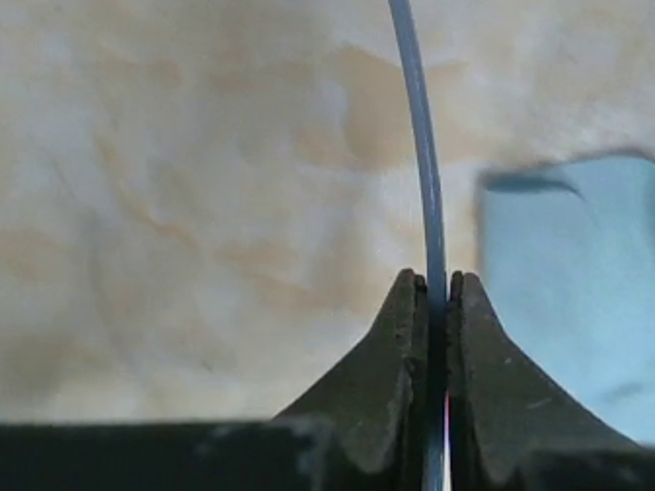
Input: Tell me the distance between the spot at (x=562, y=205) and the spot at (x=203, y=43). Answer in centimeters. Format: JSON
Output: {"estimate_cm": 9.2}
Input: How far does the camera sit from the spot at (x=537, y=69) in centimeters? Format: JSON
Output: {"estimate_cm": 17.1}
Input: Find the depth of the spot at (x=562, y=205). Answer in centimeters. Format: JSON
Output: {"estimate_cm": 18.2}
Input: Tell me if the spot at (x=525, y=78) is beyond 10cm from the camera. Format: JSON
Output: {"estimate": true}
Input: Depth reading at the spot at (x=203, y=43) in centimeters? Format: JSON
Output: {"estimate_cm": 17.0}
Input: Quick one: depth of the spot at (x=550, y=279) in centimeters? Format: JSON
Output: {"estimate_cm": 19.1}
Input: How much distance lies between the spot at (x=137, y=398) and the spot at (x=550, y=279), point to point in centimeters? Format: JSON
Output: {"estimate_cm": 11.1}
